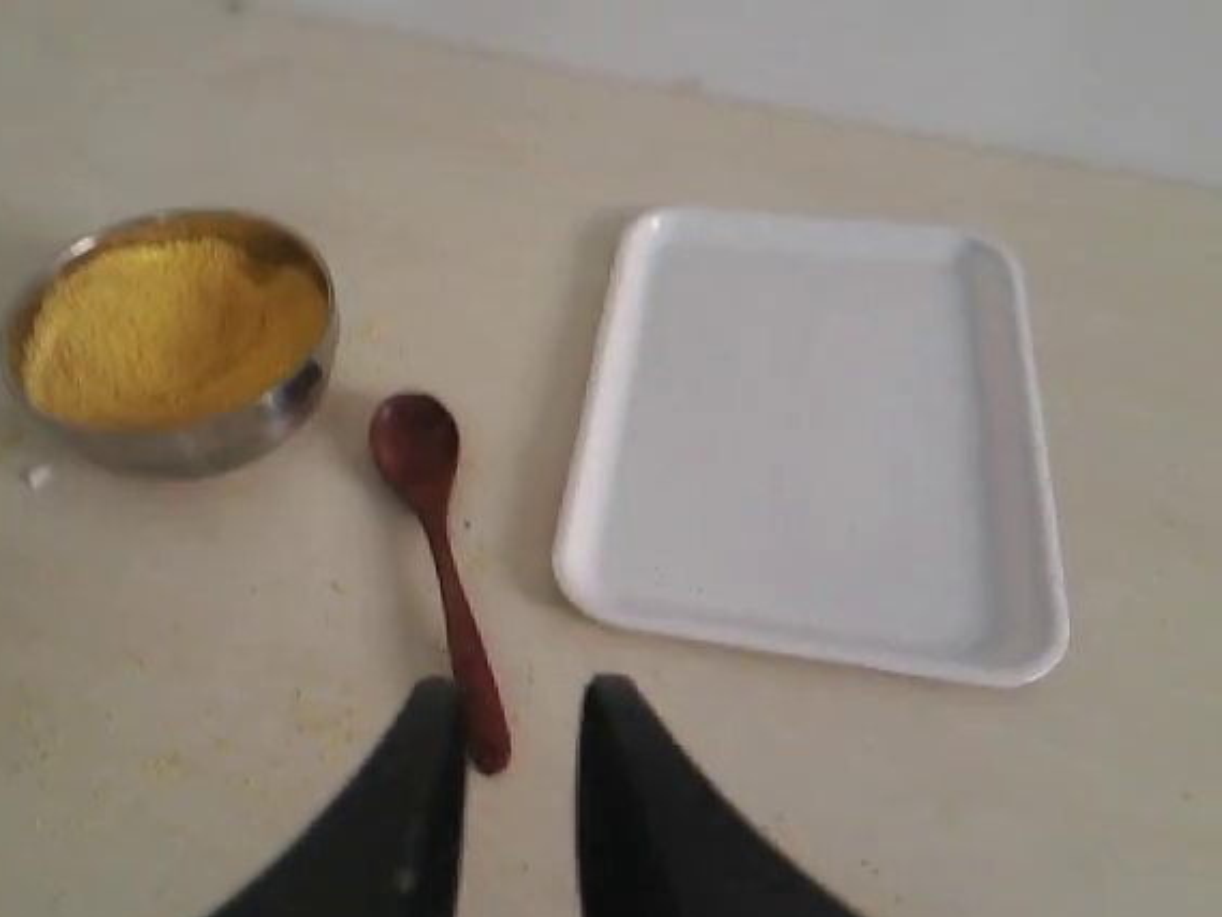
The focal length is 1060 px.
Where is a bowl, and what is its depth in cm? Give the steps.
Pixel: (213, 445)
Edge pixels: (1, 343), (336, 343)
Size in the image = 336 - 1 = 335 px
Real size ≈ 13.7 cm
Depth = focal length · real size / size in the image = 1060 · 13.7 / 335 = 43.3 cm
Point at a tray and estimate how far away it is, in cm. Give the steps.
Pixel: (808, 477)
Edge pixels: (589, 396), (1047, 469)
Size in the image = √((1047 - 589)² + (469 - 396)²) = 464 px
Real size ≈ 19.4 cm
Depth = focal length · real size / size in the image = 1060 · 19.4 / 464 = 44.3 cm
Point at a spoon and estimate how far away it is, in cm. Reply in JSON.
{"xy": [413, 434], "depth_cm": 46.7}
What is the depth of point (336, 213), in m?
0.582
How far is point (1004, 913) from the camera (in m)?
0.348
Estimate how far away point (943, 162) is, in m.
0.591
